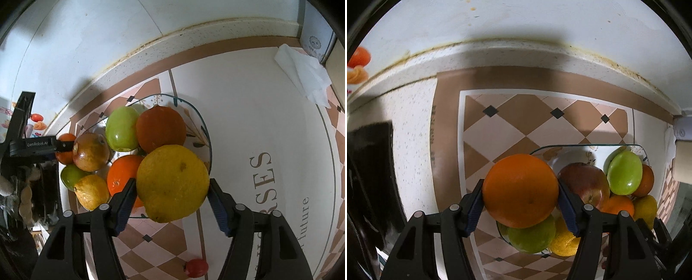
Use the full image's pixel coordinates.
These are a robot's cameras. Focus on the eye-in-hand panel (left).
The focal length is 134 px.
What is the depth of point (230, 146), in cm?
15.1
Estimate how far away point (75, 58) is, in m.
0.16
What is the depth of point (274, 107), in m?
0.13
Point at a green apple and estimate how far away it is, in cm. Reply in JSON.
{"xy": [122, 129], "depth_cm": 15.2}
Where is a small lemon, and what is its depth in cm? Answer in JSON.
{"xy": [91, 191], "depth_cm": 15.6}
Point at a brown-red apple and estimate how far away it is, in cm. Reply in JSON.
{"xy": [90, 152], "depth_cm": 17.0}
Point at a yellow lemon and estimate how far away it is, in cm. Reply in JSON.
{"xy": [172, 183], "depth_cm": 8.4}
